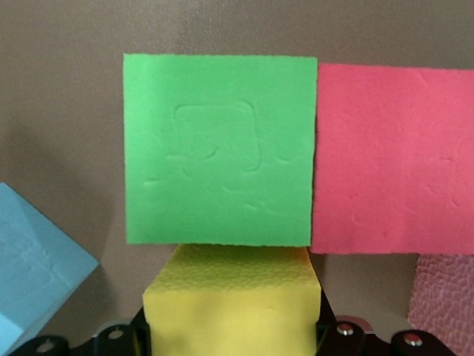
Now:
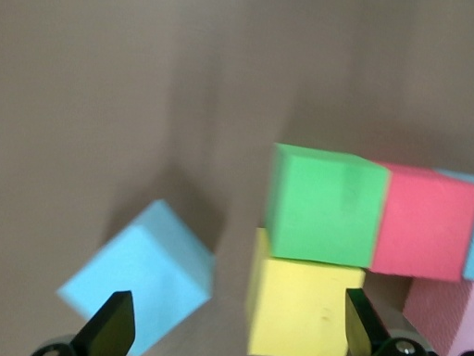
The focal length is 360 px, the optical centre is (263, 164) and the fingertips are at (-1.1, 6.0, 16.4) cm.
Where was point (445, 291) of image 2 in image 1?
[467, 275]
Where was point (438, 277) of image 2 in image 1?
[442, 250]
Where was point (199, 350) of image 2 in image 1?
out of view
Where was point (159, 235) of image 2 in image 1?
out of view
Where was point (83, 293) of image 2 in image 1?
out of view
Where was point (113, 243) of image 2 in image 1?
out of view
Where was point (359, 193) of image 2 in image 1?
[268, 107]
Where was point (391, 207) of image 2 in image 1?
[330, 127]
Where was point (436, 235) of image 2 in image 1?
[427, 173]
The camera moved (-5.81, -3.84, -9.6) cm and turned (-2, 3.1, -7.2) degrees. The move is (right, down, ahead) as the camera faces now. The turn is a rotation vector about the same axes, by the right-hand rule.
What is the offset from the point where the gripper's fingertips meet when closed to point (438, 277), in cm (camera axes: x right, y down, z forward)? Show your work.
In image 1: (442, 250)
Lens distortion: small
With the camera's turn undone = (442, 250) rotated by (2, -3.1, 7.2) degrees = (406, 255)
Parallax in x = 406 - 438 = -32 px
Pixels from centre = 406 - 263 = 143 px
Depth = (focal length * move right - pixels from centre * move ahead) / parallax = (360 * (-5.81) - 143 * (-9.6)) / (-32) = (-2091.6 - (-1372.8)) / (-32) = -718.8 / (-32) = 22.5 cm
Right of the camera ≈ 11.1 cm
Down from the camera ≈ 7.1 cm
From the fingertips = (right, down, depth) - fingertips = (11.1, 7.1, 22.5) - (-1.1, 6.0, 16.4) = (12.2, 1.1, 6.1) cm
Would closing now pinch that exact spot? no
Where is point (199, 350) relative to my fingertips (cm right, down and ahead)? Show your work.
In image 1: out of view, so can't triangulate
Depth by eye ≈ 28.1 cm
Right of the camera ≈ -5.0 cm
Down from the camera ≈ 14.7 cm
From the fingertips = (right, down, depth) - fingertips = (-5.0, 14.7, 28.1) - (-1.1, 6.0, 16.4) = (-3.9, 8.7, 11.7) cm
Would closing now pinch that exact spot? no
